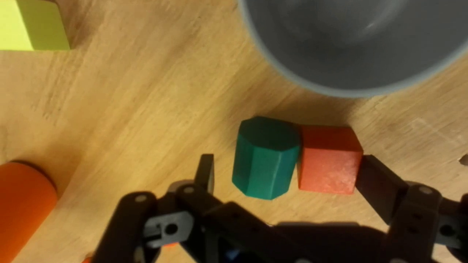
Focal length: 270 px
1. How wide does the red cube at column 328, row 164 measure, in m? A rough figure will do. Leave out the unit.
0.03
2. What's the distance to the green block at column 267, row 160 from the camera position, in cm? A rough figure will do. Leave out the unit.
15
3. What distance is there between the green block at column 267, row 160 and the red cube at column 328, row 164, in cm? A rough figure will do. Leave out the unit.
4
